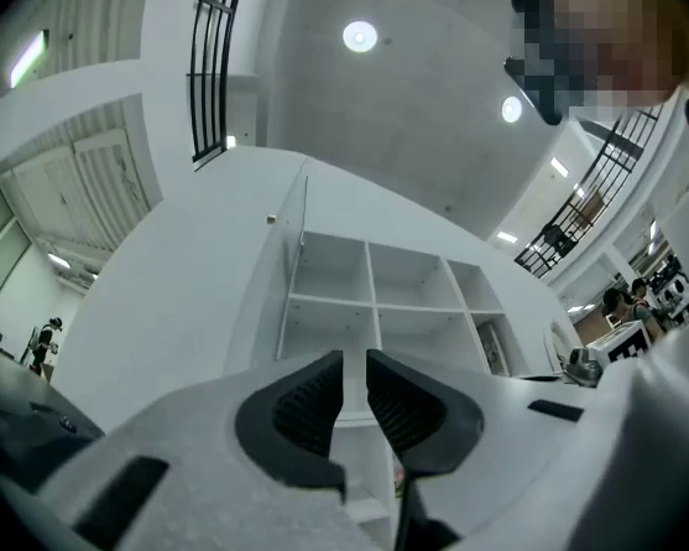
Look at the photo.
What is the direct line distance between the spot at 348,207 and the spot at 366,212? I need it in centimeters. That's roughly 15 centimetres.
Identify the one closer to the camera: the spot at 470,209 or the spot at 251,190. That would be the spot at 251,190.
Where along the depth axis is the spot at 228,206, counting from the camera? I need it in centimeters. Approximately 109 centimetres.
